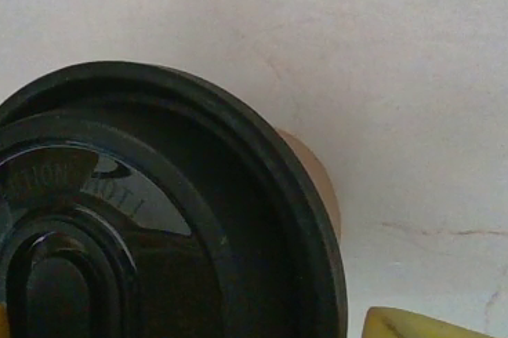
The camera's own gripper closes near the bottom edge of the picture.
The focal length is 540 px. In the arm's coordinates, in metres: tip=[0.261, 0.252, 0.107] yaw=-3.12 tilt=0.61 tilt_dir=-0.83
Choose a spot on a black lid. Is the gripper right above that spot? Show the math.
Black lid: at (148, 231)
Going straight down, the gripper lands at: (185, 331)
Offset right in the picture ≈ -0.003 m
Offset up in the picture ≈ 0.018 m
Picture right, in the arm's axes = (cos(yaw), sin(yaw)) = (cos(-3.12), sin(-3.12)) = (-1.000, -0.022)
Picture up, in the arm's axes = (-sin(yaw), cos(yaw)) = (0.022, -1.000)
Move = offset right × picture right + offset up × picture up = -0.003 × (-1.000, -0.022) + 0.018 × (0.022, -1.000) = (0.003, -0.018) m
Target = tip + move = (0.261, 0.252) + (0.003, -0.018) = (0.264, 0.234) m
Length of the move = √(0.003² + (-0.018)²) = 0.018 m
Lined up (within 0.02 m)? 0.018 < 0.02, so yes
